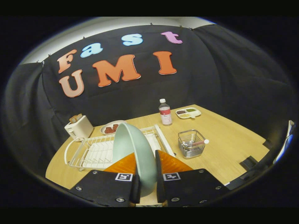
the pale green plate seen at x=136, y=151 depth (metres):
0.102
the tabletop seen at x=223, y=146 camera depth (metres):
0.289
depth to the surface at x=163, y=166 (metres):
0.096
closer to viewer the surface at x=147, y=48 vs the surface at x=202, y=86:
surface at x=147, y=48
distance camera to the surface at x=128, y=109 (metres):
0.796
